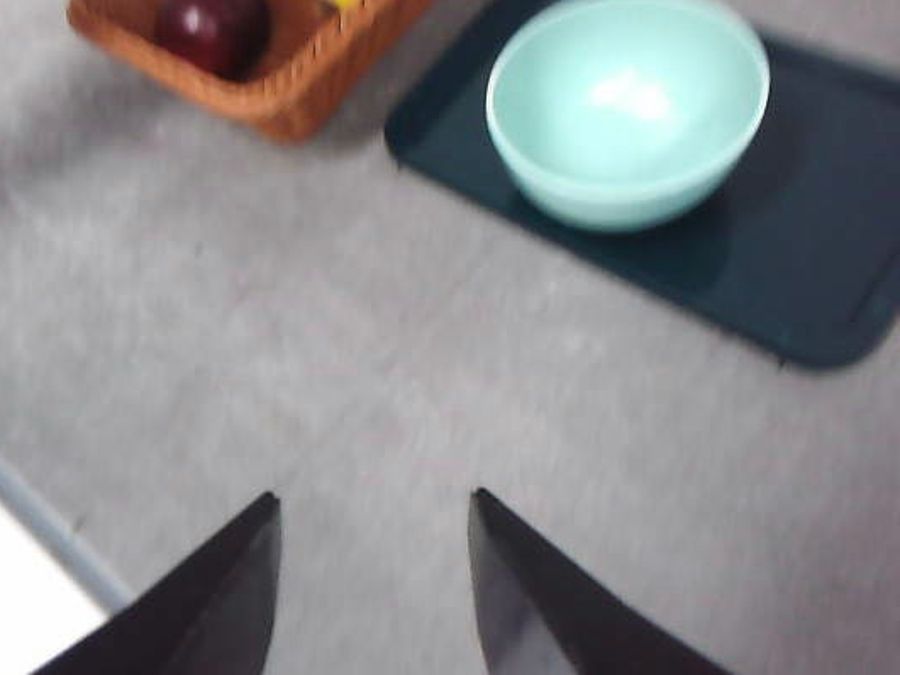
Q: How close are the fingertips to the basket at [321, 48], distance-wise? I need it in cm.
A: 32.9 cm
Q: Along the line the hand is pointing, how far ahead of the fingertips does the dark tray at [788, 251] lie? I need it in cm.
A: 23.6 cm
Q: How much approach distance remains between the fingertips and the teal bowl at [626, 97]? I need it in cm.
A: 31.3 cm
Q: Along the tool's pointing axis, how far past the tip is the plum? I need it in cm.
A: 37.0 cm
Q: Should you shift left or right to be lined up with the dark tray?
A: right
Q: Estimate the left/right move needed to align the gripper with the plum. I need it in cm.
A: left by 9.1 cm
